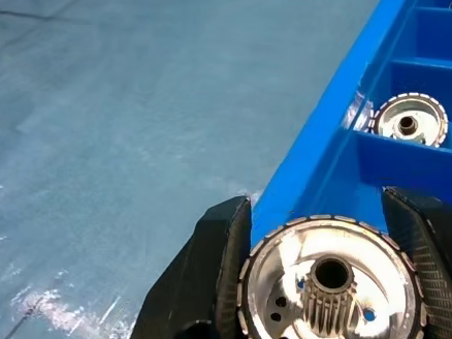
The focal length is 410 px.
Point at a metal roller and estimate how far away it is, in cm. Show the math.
Location: (333, 314)
Edge pixels: (237, 304), (423, 304)
Span in pixels = 423 - 237 = 186 px
Real span ~ 3.6 cm
Depth = focal length * real span / span in pixels = 410 * 3.6 / 186 = 7.9 cm
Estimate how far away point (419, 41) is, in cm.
24.8
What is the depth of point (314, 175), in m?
0.14
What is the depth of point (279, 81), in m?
0.29
